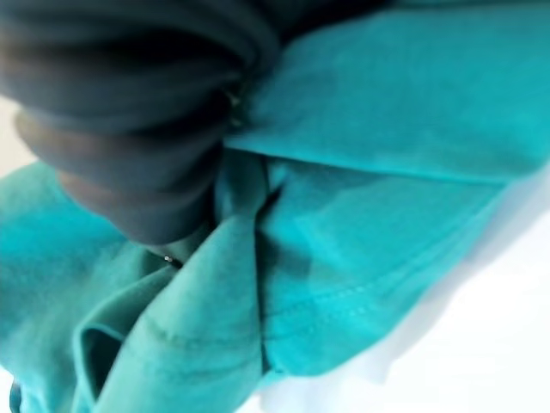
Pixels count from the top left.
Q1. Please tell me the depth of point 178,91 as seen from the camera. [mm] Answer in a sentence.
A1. Point 178,91 appears at a camera distance of 67 millimetres.

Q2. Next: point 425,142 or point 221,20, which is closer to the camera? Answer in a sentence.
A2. In the depth comparison of point 425,142 and point 221,20, the closer one is point 221,20.

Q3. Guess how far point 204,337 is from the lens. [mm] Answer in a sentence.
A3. The z-distance from the camera to point 204,337 is 88 millimetres.

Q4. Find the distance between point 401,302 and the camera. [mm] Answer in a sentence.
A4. The estimated depth of point 401,302 from the camera is 97 millimetres.

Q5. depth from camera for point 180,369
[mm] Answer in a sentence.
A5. The distance from the camera to point 180,369 comes out to 87 millimetres.

